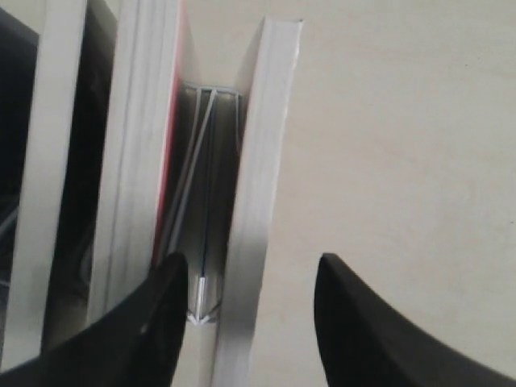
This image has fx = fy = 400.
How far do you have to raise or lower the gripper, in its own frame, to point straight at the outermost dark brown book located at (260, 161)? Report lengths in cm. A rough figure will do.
4 centimeters up
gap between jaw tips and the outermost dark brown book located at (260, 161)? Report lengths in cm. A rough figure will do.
approx 4 centimeters
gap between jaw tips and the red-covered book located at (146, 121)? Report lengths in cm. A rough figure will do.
approx 6 centimeters
